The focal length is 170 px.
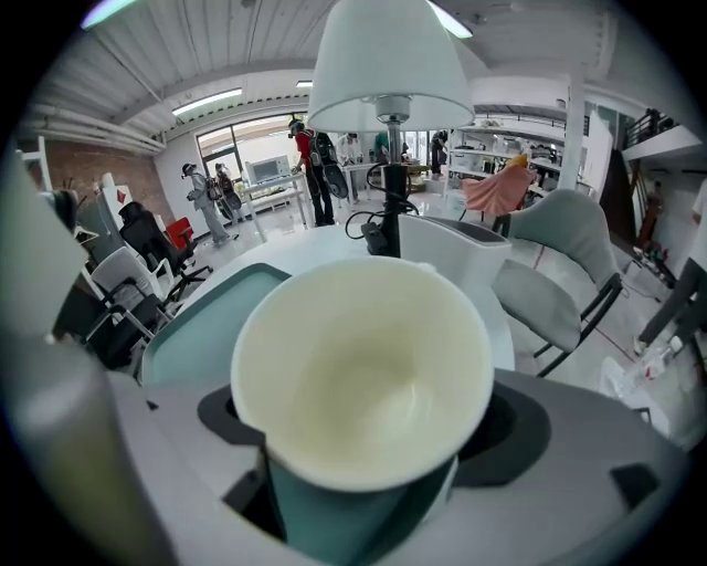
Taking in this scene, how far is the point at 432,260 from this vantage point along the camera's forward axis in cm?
15.0

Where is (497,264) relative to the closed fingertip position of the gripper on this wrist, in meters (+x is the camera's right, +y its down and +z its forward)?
(0.148, -0.069, 0.031)

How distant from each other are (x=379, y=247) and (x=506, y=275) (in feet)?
1.899

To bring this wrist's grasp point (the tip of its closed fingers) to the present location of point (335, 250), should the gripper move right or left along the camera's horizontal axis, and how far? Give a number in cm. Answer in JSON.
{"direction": "left", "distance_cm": 3.1}

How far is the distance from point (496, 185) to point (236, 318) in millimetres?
2031

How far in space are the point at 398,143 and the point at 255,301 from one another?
0.290 meters

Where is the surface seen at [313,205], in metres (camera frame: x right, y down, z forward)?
(-0.590, -1.023, 2.098)

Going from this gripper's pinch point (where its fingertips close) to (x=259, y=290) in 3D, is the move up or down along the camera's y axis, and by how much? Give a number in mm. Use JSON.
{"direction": "up", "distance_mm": 40}

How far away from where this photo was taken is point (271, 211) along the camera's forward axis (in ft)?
11.546

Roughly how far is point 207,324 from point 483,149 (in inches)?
145.58

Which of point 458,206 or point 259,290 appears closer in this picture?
point 259,290

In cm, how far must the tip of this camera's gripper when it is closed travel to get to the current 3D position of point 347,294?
4.5

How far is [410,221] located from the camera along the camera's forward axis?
0.513ft

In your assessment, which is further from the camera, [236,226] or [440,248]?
[236,226]

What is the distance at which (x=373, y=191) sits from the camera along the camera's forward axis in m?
3.612

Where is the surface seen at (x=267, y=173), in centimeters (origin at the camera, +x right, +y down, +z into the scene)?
(-99.9, -121.1, 155.1)

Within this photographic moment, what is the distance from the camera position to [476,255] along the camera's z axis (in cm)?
11.3

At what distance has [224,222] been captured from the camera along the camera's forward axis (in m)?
3.229

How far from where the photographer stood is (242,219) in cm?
346.8

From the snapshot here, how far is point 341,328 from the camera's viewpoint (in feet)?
0.332

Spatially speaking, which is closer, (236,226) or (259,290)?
(259,290)

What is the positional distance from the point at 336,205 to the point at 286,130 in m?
2.464

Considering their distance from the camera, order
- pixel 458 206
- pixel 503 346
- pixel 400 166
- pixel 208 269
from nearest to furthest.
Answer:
pixel 503 346
pixel 400 166
pixel 208 269
pixel 458 206

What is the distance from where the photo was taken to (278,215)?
3204mm

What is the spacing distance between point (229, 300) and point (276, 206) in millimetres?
4319

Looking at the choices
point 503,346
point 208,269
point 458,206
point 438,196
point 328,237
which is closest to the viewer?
point 503,346

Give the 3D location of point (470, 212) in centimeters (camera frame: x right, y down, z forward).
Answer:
(178.4, -107.5, 223.3)
